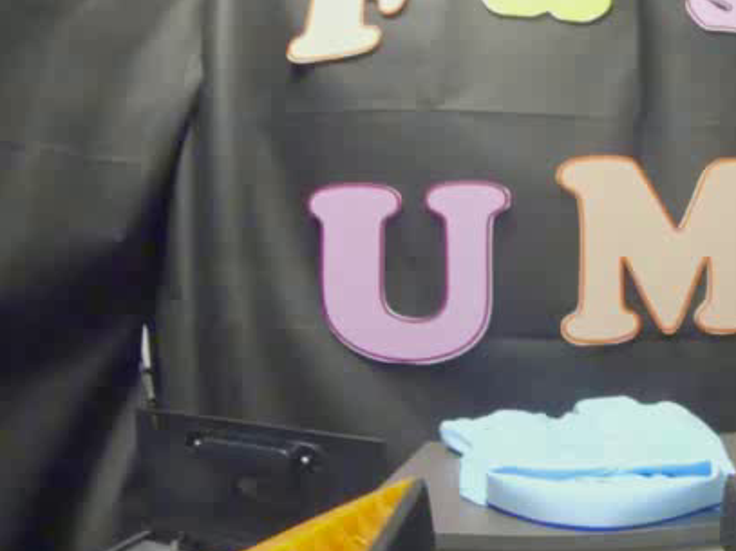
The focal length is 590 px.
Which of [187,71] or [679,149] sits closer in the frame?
[679,149]

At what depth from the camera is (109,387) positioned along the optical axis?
84.0 centimetres

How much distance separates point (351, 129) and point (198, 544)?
71.0 cm

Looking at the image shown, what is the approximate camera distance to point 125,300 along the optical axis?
886mm

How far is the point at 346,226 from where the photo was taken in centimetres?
88.4

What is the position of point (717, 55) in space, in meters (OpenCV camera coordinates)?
(0.519, -0.402, 0.743)

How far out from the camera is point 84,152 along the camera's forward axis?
31.80 inches

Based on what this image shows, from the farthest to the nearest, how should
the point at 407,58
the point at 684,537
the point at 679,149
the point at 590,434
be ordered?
1. the point at 407,58
2. the point at 679,149
3. the point at 590,434
4. the point at 684,537

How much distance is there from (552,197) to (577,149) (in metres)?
0.092

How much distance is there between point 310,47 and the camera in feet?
3.109

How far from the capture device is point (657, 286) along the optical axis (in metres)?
0.730

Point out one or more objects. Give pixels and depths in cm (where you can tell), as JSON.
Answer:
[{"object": "handle", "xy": [261, 461], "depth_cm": 65.5}, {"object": "folded light-blue cloth", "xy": [592, 457]}]

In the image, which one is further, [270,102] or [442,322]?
[270,102]

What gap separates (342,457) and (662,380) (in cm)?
44.2

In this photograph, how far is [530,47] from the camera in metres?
0.831

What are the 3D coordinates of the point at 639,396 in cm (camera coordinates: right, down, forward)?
(35.8, 19.7, 73.3)

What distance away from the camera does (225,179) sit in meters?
0.945

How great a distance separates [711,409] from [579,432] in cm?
35.5
